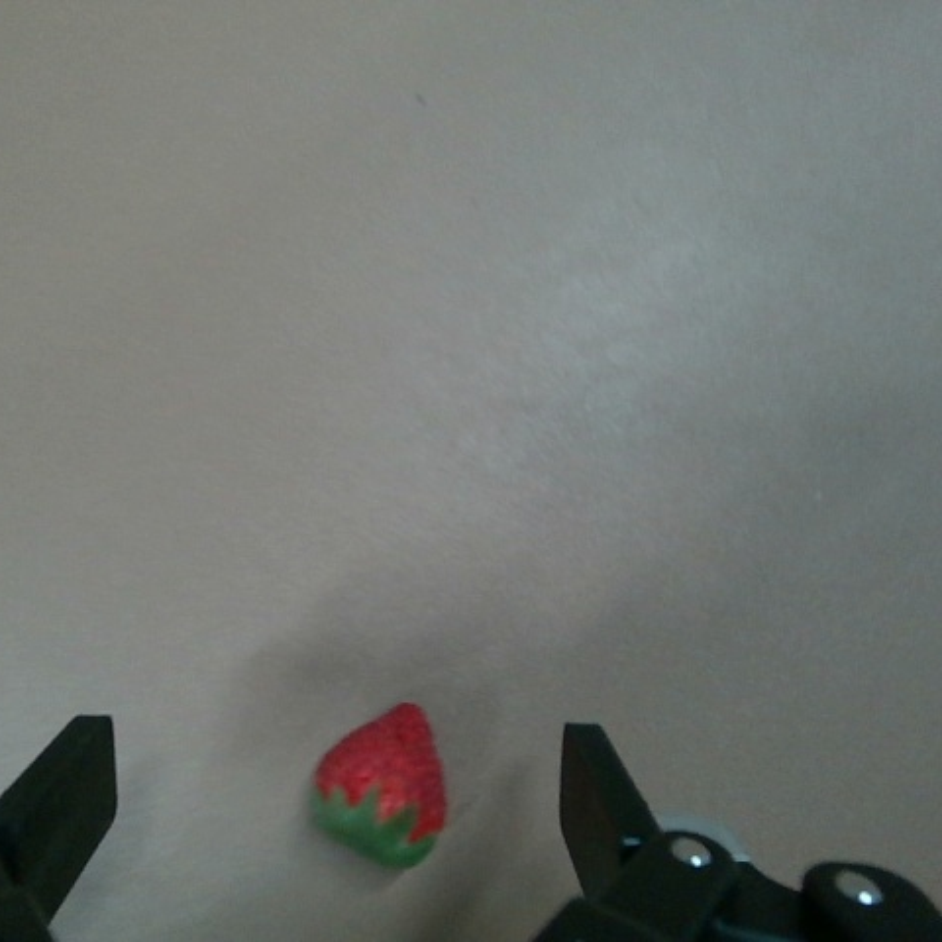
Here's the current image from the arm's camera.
How wide is the strawberry, so I know how far to open the claw? Answer in cm.
Answer:
3.1 cm.
Give the depth of the strawberry relative to the camera. Answer in cm.
Answer:
17.6 cm.
